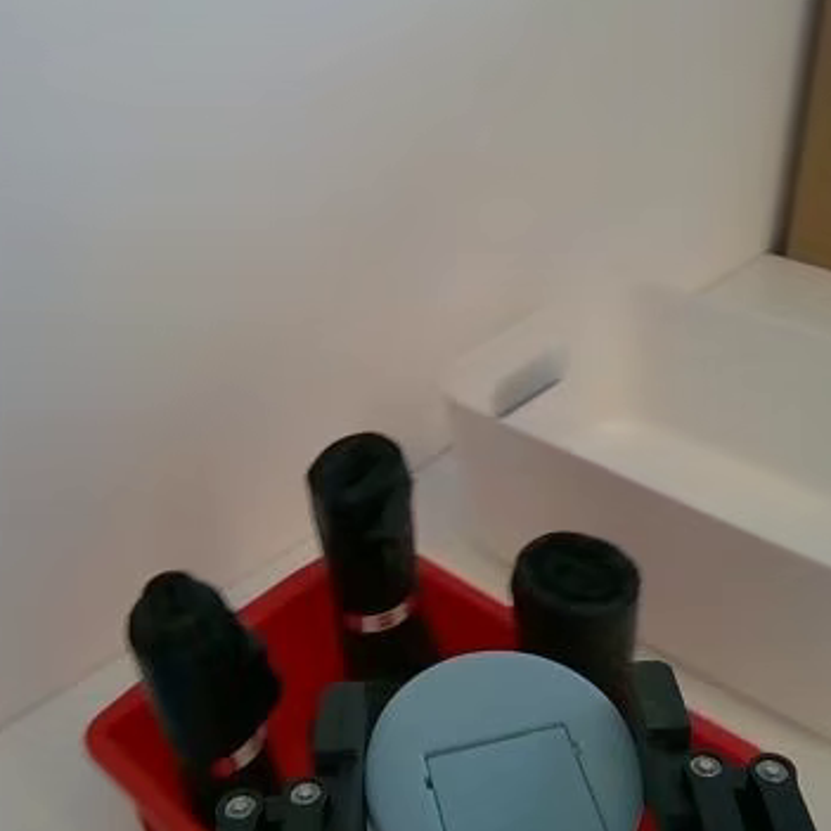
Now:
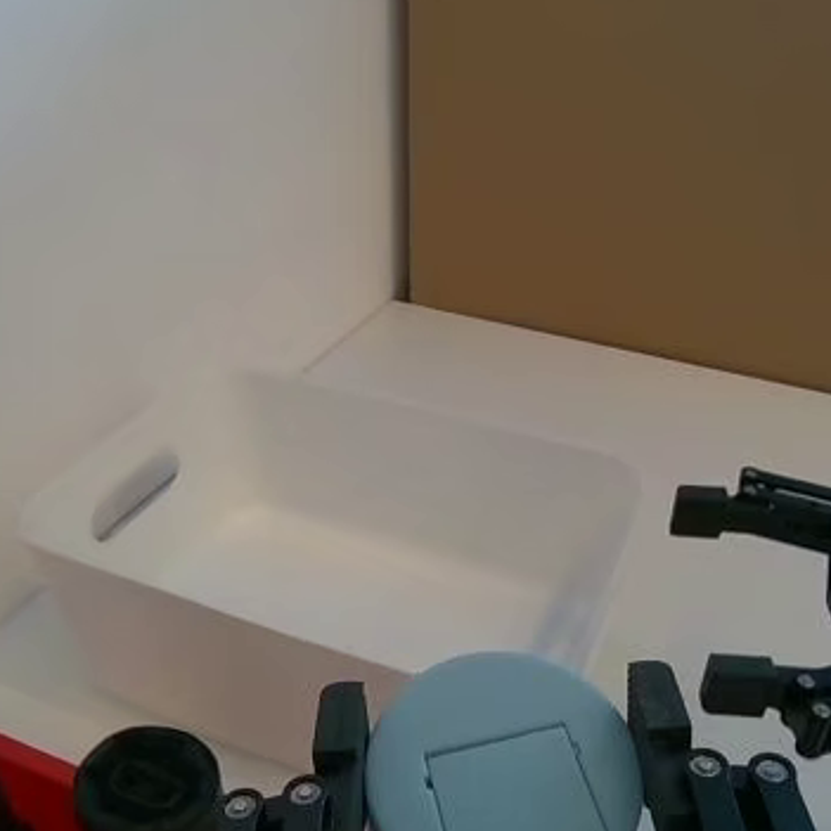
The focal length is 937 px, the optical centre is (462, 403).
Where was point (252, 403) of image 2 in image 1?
[641, 317]
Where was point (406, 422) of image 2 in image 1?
[796, 347]
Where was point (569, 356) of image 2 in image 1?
out of view
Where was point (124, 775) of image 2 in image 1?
[555, 566]
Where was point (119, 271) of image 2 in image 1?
[537, 182]
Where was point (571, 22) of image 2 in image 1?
out of view
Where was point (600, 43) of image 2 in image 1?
out of view
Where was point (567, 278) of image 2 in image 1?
out of view
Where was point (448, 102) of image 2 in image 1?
out of view
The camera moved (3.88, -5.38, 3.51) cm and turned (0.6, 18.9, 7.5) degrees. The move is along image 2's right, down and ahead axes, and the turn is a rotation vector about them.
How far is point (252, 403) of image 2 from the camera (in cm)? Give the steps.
Same point in image 1: (641, 317)
Lens distortion: small
With the camera's turn undone = (641, 317) rotated by (-0.6, -18.9, -7.5) degrees = (318, 325)
Shift in y = 325 - 403 = -78 px
Pixels from centre = 325 - 403 = -78 px
Depth = (focal length × move down - pixels from centre × move ahead) / shift = (937 × (-5.38) - (-78) × 3.51) / (-78) = (-5041.06 - (-273.78)) / (-78) = -4767.28 / (-78) = 61.1 cm
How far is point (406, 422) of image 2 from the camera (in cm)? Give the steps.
Same point in image 1: (796, 347)
Lens distortion: small
With the camera's turn undone = (796, 347) rotated by (-0.6, -18.9, -7.5) degrees = (466, 339)
Shift in y = 339 - 422 = -83 px
Pixels from centre = 339 - 403 = -64 px
Depth = (focal length × move down - pixels from centre × move ahead) / shift = (937 × (-5.38) - (-64) × 3.51) / (-83) = (-5041.06 - (-224.64)) / (-83) = -4816.42 / (-83) = 58.0 cm
